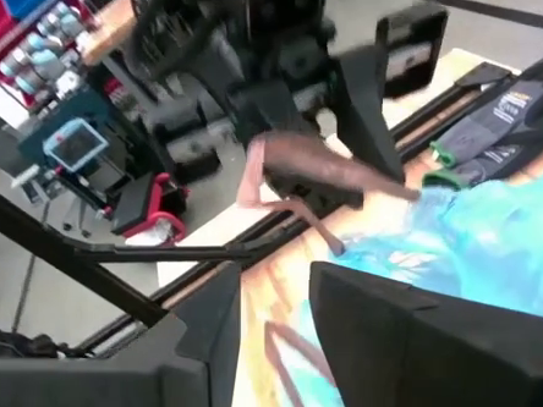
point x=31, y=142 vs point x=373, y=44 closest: point x=373, y=44
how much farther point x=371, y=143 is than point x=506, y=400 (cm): 17.6
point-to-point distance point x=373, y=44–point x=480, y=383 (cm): 21.3
